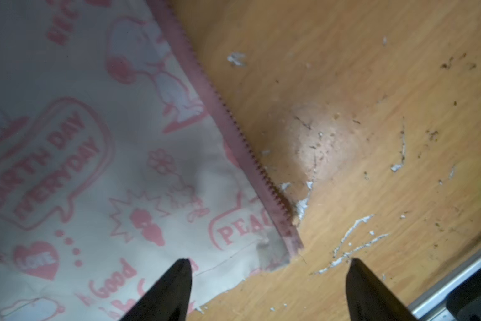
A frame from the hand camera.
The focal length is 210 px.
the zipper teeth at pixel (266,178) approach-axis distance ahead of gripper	0.04 metres
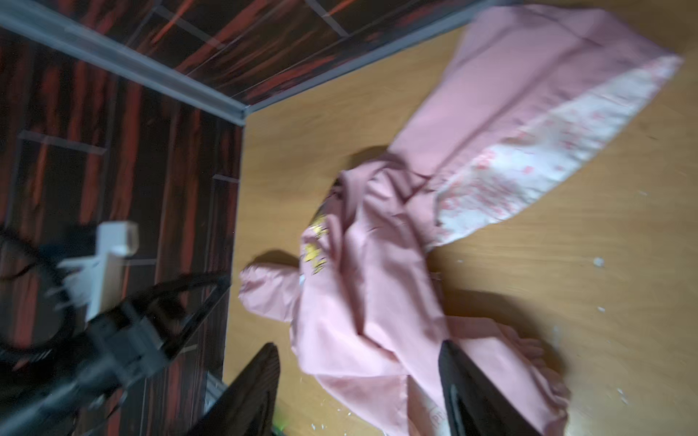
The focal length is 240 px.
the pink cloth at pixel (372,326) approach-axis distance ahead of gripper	0.14 metres
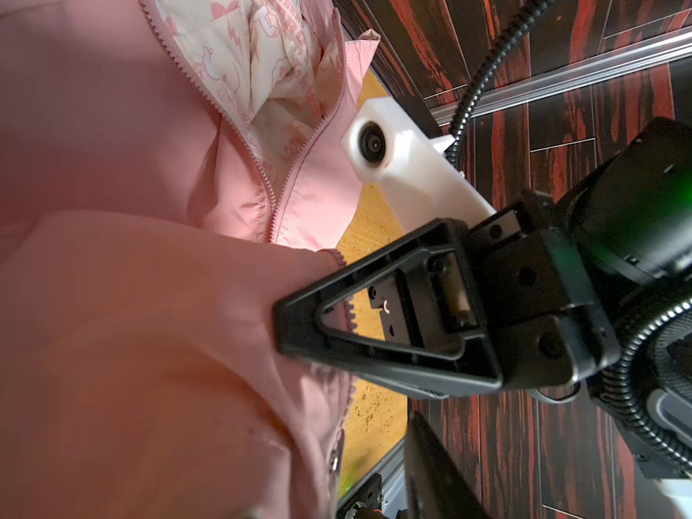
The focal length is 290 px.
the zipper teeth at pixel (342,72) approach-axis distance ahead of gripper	0.28 metres
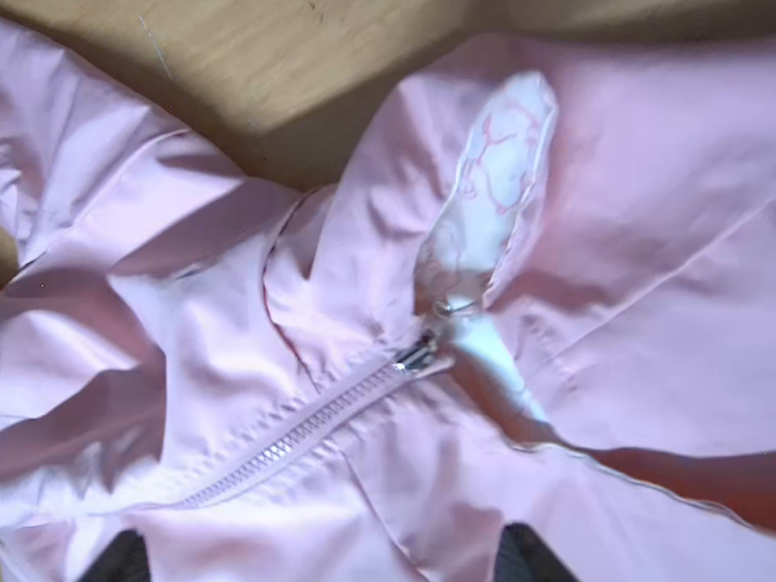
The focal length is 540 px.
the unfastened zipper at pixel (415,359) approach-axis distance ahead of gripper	0.11 metres
